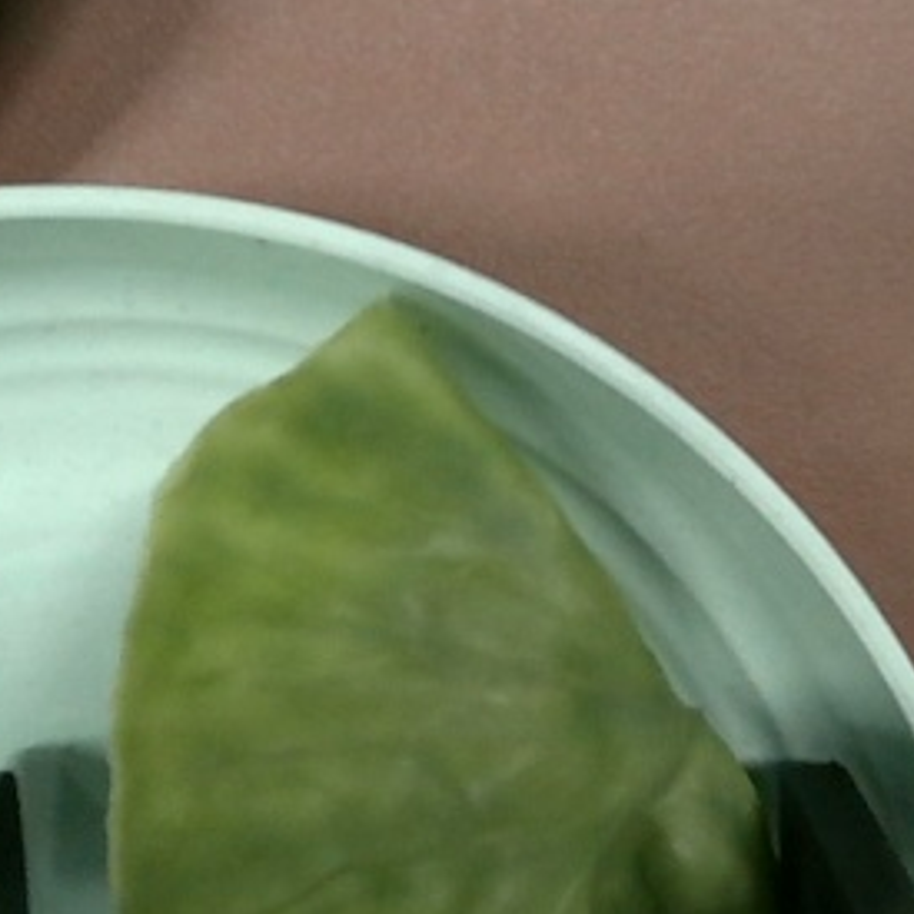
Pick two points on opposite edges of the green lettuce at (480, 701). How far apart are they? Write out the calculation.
Actual size ≈ 5.8 cm
Edge pixels: (117, 701), (686, 701)
Size in pixels = 686 - 117 = 569 px
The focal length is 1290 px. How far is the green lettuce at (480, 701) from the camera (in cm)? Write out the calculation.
Distance = focal length * actual size / size in pixels = 1290 * 5.8 / 569 = 13.1 cm
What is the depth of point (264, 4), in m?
0.15
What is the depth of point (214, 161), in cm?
14.9
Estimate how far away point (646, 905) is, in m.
0.13
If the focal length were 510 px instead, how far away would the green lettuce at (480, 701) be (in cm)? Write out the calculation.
Distance = focal length * actual size / size in pixels = 510 * 5.8 / 569 = 5.2 cm
